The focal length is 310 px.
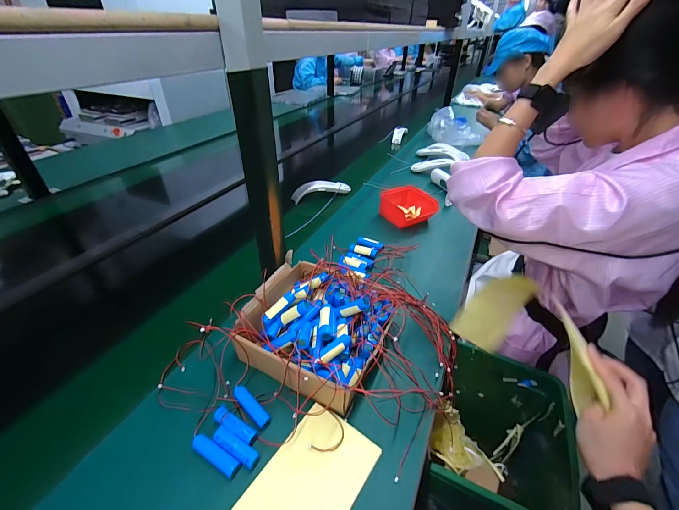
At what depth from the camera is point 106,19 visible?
28.4cm

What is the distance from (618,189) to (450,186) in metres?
0.25

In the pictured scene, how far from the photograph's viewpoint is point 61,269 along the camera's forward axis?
741 mm

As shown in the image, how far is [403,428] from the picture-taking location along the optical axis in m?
0.43

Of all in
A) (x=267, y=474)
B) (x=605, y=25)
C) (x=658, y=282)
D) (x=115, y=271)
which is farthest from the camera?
(x=115, y=271)

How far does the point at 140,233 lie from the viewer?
2.683ft

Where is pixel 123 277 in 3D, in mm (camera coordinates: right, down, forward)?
(-1169, 122, 1648)

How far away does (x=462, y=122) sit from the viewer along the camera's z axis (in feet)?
5.41

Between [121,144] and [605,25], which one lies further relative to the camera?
[121,144]

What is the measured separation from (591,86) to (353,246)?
52.5cm

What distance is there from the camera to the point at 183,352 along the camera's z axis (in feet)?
1.69

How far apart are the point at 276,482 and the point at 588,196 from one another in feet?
1.97

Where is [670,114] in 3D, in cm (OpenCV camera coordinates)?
(51.2, -21.7, 47.2)

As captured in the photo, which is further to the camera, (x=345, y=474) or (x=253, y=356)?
(x=253, y=356)

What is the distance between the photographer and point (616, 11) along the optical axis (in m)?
0.44

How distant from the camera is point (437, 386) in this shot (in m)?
0.48

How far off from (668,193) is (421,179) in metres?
0.74

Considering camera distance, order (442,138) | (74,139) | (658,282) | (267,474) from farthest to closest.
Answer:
(74,139) → (442,138) → (658,282) → (267,474)

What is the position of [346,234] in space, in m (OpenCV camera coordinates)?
(0.019, -0.056, 0.834)

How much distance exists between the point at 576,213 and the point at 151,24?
61.3 cm

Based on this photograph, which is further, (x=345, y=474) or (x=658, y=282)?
(x=658, y=282)

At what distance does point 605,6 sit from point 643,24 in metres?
0.06

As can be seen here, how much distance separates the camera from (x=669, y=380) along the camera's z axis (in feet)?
2.48
